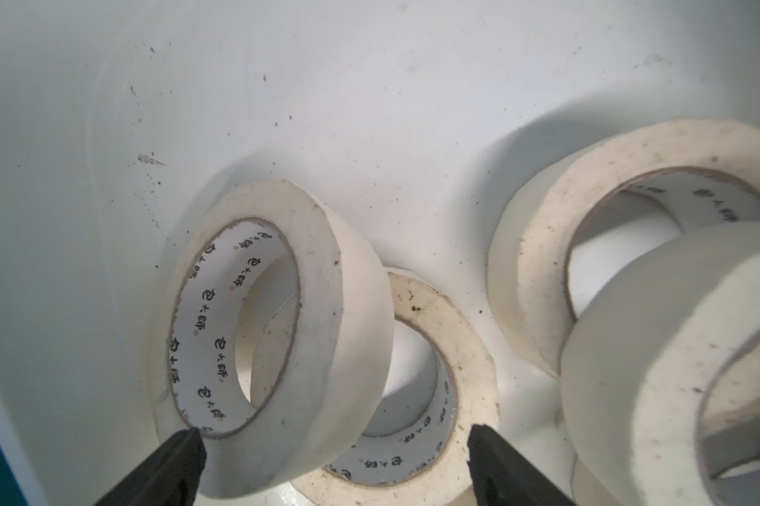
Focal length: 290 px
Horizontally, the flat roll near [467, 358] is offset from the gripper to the right.
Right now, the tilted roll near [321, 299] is 3.8cm from the gripper tips.
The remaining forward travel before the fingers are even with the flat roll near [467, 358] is 3.4cm.
